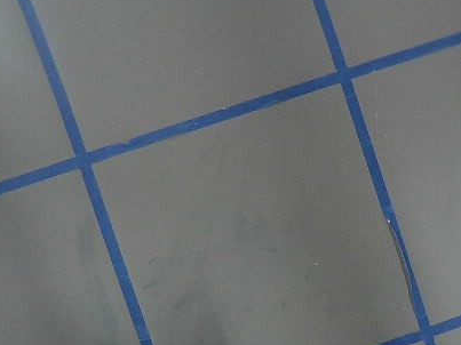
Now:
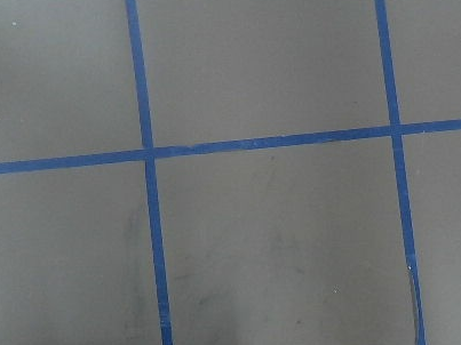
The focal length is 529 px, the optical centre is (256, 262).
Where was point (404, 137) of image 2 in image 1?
[354, 81]
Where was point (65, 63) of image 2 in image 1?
out of view
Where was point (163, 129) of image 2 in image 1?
[92, 130]
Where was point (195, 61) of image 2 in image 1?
[109, 47]
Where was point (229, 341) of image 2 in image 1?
[215, 339]
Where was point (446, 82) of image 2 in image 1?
[388, 11]
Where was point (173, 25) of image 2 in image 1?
[76, 12]
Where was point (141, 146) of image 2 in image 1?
[73, 154]
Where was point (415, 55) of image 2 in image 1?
out of view
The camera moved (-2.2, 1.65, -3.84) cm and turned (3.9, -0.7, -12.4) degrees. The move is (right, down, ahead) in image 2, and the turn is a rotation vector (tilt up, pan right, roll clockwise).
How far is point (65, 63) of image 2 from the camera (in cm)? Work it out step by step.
Match in image 1: out of view, so can't triangulate
Depth by eye ≈ 49.5 cm
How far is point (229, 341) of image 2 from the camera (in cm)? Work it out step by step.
Match in image 1: (215, 339)
Lens distortion: small
Without the rotation = (215, 339) rotated by (-3.9, 0.7, 12.4) degrees = (201, 366)
Parallax in x = 201 - 229 = -28 px
Pixels from centre = 201 - 256 = -55 px
Depth = (focal length · move right - pixels from centre · move ahead) / parallax = (529 · (-2.2) - (-55) · (-3.84)) / (-28) = (-1163.8 - 211.2) / (-28) = -1375 / (-28) = 49.1 cm
